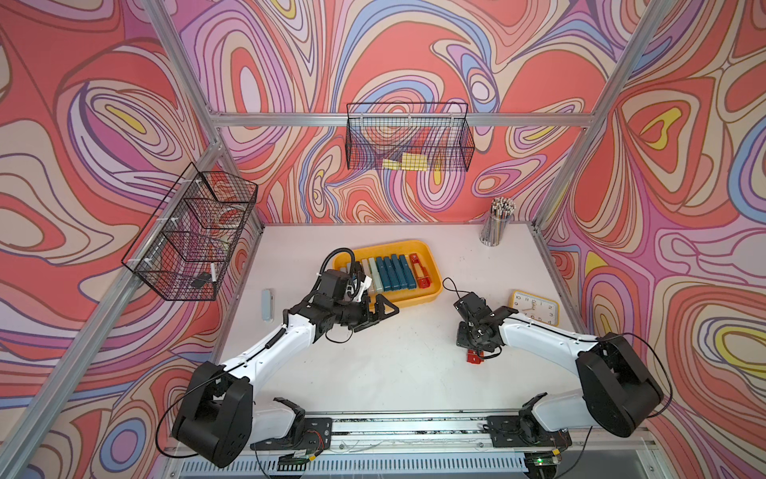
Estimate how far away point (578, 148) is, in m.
0.985
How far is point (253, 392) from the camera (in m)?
0.425
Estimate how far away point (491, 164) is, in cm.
106.5
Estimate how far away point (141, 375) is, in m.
0.670
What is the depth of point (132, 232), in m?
0.645
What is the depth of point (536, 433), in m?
0.663
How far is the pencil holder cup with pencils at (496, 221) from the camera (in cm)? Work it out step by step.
Real span ≈ 19.9 cm
Endpoints: (487, 245), (505, 197)
Apparent span = √((505 - 487)² + (245 - 197)²) = 51 px
Focal length ≈ 290 px
Depth = focal length × real span / apparent span = 290 × 19.9 / 51 = 113.2 cm
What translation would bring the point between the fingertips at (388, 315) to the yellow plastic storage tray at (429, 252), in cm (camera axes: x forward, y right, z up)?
25.2, 14.9, 17.5
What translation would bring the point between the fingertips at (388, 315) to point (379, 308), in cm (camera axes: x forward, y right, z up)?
-9.2, -2.3, 3.8
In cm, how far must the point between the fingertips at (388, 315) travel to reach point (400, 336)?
15.3
